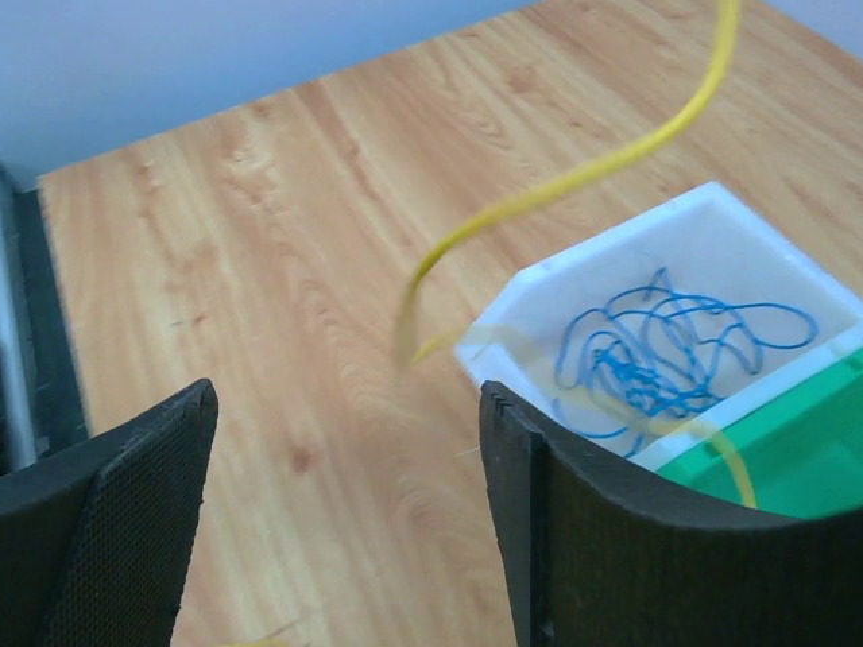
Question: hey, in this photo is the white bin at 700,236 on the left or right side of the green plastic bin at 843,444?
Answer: Left.

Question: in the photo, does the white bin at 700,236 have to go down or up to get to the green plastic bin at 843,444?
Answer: Down.

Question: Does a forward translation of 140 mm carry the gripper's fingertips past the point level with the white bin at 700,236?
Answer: No.

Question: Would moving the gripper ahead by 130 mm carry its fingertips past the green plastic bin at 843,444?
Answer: Yes.

